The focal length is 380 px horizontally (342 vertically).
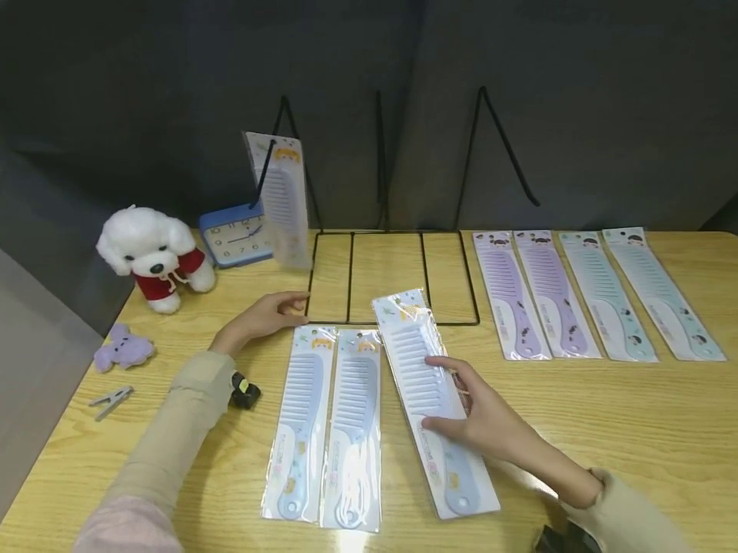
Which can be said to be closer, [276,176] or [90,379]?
[276,176]

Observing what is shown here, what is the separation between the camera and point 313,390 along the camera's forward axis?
0.488m

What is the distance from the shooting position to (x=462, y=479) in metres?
0.381

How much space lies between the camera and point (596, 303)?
57.1cm

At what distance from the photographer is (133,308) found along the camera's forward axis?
58.5 centimetres

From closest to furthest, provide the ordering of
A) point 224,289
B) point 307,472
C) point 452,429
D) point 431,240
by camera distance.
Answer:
1. point 452,429
2. point 307,472
3. point 224,289
4. point 431,240

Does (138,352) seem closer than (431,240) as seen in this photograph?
Yes

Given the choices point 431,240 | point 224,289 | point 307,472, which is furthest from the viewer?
point 431,240

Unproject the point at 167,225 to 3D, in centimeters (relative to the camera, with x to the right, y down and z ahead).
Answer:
(-27.3, -7.7, 49.1)

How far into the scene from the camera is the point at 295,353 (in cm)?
52.7

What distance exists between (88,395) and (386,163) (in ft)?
1.815

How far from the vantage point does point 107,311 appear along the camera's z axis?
55.7cm

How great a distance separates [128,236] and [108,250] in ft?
0.129

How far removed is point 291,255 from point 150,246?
0.195 meters

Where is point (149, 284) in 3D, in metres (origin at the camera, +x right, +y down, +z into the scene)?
(-0.340, 0.014, 0.556)

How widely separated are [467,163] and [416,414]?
0.377 meters

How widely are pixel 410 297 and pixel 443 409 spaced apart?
142 mm

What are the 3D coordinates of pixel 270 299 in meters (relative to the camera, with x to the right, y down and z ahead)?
(-0.138, 0.036, 0.517)

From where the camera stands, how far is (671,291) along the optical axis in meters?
0.586

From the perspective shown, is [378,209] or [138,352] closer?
[138,352]

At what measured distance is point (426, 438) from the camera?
0.401 meters

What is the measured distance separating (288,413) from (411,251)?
0.347 meters

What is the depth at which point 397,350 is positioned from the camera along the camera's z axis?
0.435 meters
